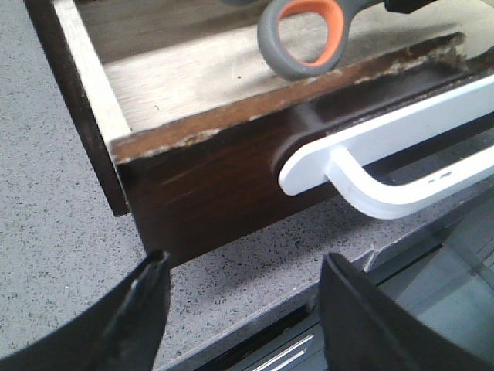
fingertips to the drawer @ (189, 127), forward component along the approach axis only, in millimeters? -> 15
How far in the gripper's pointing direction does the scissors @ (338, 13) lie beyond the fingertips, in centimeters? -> 11.1
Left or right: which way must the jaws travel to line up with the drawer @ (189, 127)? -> left
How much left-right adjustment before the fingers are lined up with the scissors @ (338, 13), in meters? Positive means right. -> 0.048
